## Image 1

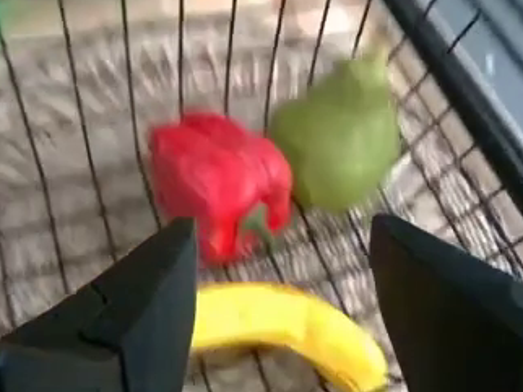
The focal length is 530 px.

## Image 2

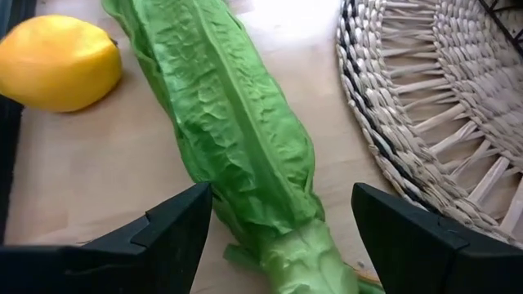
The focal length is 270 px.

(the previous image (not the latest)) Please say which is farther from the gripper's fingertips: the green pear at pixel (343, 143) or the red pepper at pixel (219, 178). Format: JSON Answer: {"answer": "green pear"}
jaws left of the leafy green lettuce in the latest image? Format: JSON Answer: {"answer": false}
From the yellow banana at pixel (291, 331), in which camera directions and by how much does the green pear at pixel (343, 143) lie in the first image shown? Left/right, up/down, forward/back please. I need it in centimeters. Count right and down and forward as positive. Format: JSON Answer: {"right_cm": 3.4, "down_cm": -7.6, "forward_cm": 6.5}
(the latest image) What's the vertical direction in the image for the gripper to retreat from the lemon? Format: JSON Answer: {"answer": "down"}
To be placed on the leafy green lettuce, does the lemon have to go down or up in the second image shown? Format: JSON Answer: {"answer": "down"}
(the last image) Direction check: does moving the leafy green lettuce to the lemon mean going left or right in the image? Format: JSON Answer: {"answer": "left"}
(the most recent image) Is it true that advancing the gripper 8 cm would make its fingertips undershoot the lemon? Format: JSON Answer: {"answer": false}
